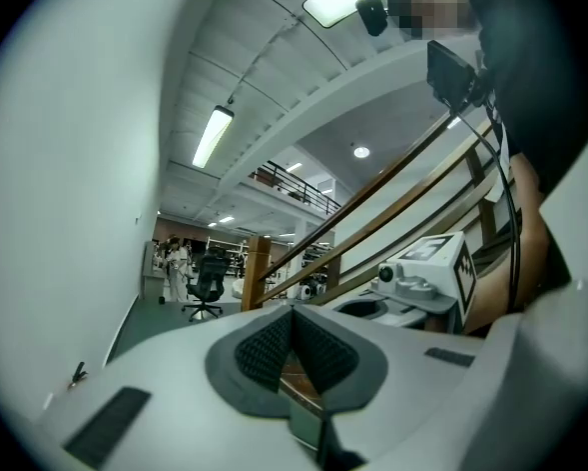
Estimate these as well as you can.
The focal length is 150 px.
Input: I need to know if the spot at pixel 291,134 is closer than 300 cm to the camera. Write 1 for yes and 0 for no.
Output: 1
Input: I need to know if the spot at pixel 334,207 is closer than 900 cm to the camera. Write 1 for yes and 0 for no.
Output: 1
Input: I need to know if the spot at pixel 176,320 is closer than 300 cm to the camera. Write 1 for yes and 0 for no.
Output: 1
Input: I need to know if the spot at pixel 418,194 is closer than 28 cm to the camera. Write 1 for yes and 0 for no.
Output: 0
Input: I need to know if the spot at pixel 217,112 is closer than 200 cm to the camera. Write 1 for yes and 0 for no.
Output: 1
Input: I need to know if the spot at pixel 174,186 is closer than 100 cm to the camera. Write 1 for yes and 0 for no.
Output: 0
